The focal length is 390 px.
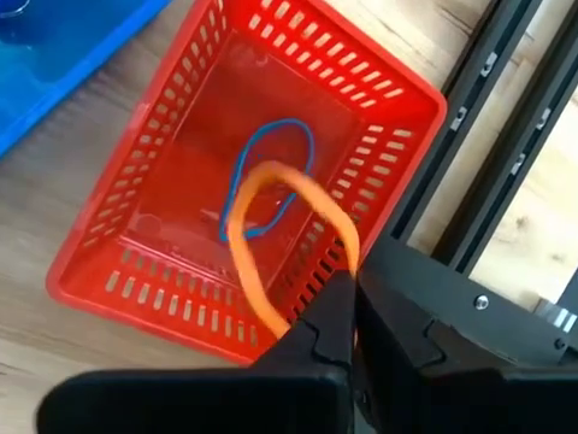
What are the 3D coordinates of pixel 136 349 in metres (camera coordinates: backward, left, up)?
(-0.230, 0.086, -0.075)

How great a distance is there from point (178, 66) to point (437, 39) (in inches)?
6.22

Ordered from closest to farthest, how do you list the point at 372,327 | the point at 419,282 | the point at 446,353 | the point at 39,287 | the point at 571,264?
1. the point at 446,353
2. the point at 372,327
3. the point at 39,287
4. the point at 419,282
5. the point at 571,264

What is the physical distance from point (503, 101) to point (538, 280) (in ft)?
0.473

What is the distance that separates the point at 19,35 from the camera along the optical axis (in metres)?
0.181

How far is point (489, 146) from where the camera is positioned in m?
0.249

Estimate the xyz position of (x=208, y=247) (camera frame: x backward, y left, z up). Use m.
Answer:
(-0.222, 0.044, -0.017)

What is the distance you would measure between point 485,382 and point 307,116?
195 millimetres

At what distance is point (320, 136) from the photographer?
222 mm

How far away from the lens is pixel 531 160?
0.789ft

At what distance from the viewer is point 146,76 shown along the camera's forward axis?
19.7 centimetres

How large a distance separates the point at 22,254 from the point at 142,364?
0.087 m

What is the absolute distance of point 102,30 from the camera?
187mm

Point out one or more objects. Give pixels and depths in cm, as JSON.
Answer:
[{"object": "red basket", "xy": [147, 261], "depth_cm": 20.9}]

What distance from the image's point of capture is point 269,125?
21.5 centimetres

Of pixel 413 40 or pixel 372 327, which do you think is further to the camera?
pixel 413 40

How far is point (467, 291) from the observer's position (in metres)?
0.245

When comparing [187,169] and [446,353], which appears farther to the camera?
[187,169]
